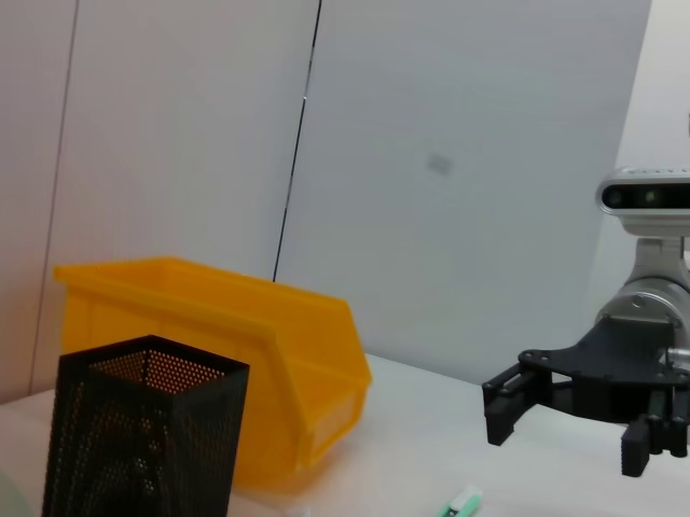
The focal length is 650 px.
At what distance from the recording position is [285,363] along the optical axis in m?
0.422

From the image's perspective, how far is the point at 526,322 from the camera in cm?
81.0

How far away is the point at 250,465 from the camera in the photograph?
444 mm

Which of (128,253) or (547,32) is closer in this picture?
(128,253)

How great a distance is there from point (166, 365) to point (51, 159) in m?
0.233

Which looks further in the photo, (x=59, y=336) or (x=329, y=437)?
(x=59, y=336)

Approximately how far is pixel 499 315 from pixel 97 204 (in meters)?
0.491

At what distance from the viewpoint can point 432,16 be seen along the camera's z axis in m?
0.819

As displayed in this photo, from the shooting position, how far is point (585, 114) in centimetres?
77.4

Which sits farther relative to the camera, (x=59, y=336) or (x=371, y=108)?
(x=371, y=108)

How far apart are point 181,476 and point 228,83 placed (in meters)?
0.495

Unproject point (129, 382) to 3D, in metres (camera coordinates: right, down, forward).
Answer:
(-0.098, 0.058, 0.312)

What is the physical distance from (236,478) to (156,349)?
0.121 metres

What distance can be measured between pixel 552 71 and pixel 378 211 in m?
0.266

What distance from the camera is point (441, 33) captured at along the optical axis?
2.680 ft

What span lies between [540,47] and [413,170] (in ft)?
0.675

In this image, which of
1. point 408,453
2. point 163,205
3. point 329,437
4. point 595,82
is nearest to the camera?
point 329,437

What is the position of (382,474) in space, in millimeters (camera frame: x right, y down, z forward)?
(35, 167, 517)

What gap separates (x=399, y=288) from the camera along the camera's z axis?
2.810 ft

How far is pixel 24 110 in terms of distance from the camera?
19.37 inches

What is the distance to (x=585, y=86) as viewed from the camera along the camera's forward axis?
77.2cm

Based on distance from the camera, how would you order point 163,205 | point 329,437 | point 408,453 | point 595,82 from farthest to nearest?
point 595,82
point 163,205
point 408,453
point 329,437

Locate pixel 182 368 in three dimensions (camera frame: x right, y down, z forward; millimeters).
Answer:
(-90, 63, 384)
